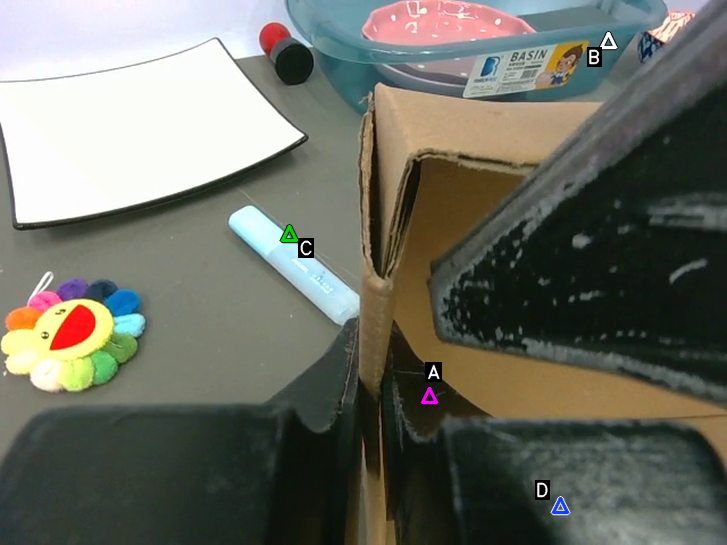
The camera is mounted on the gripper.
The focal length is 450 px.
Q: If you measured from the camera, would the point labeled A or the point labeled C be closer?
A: point labeled A
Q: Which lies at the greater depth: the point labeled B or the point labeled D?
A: point labeled B
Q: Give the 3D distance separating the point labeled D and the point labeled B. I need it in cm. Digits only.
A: 50.4
